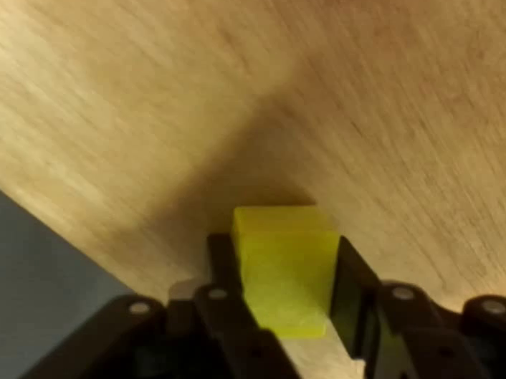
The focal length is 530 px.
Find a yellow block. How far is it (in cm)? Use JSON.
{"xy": [286, 238], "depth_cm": 14.4}
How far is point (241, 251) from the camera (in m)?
0.14
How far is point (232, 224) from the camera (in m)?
0.16
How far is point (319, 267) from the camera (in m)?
0.15
